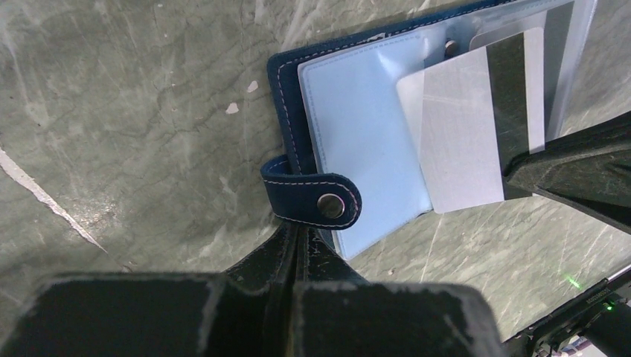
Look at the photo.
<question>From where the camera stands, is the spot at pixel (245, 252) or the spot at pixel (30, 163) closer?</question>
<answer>spot at pixel (30, 163)</answer>
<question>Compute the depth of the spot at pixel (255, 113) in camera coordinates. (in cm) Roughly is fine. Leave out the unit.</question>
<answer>12</answer>
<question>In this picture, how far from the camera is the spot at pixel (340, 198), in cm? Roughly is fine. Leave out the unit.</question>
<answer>11</answer>
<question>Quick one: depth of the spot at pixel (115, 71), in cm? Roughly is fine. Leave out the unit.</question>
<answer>10</answer>
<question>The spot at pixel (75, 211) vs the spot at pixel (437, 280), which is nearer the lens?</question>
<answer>spot at pixel (75, 211)</answer>
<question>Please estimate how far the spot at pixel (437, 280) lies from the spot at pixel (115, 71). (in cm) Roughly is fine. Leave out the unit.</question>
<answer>23</answer>
